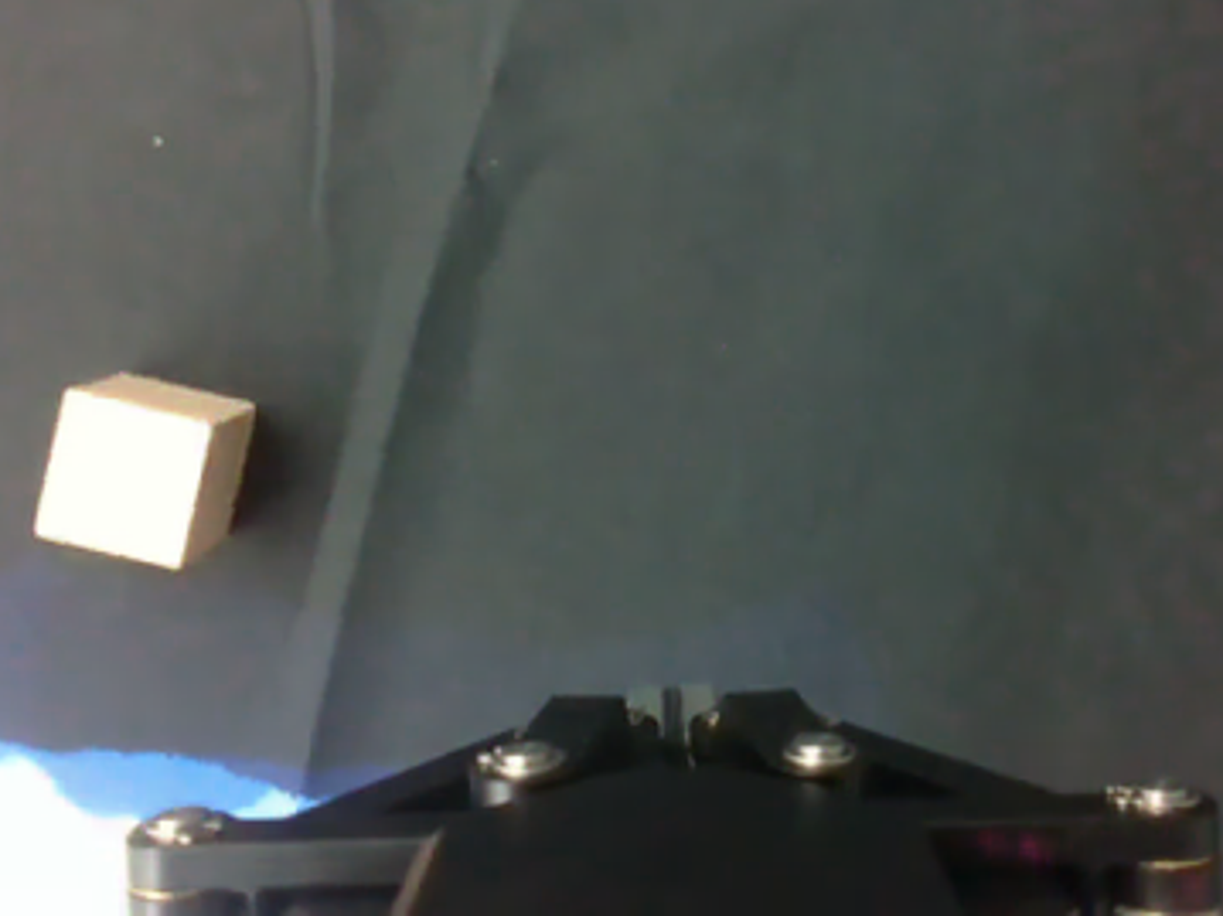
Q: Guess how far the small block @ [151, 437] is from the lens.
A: 309 mm
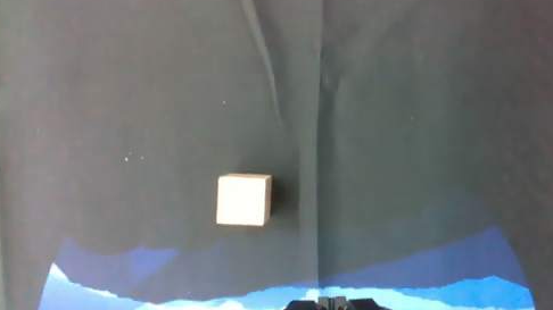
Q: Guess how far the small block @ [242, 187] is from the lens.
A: 325 mm
